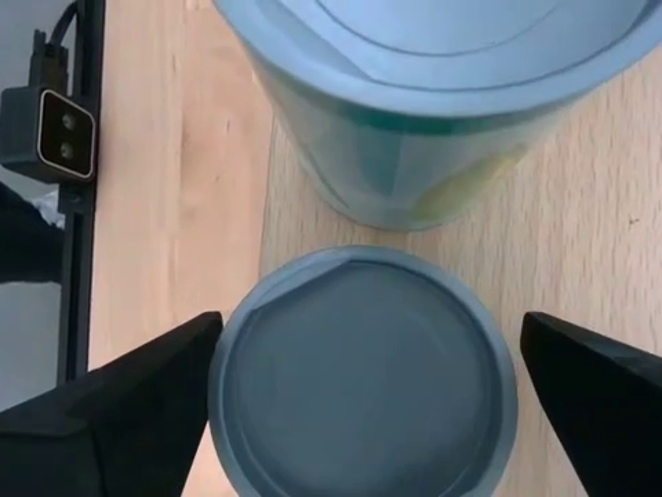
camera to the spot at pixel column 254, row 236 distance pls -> 276 mm
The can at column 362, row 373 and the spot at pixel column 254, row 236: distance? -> 186 mm
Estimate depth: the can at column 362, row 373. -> 102 mm
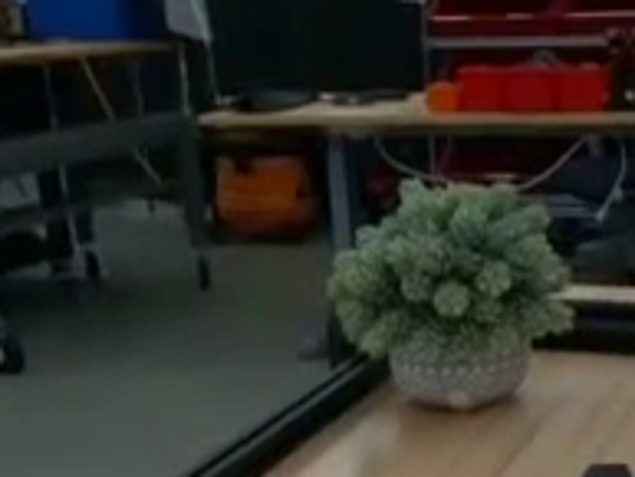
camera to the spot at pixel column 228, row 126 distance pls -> 3710 mm
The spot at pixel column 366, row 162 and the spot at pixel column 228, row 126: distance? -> 794 mm
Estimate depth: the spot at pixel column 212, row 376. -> 3682 mm
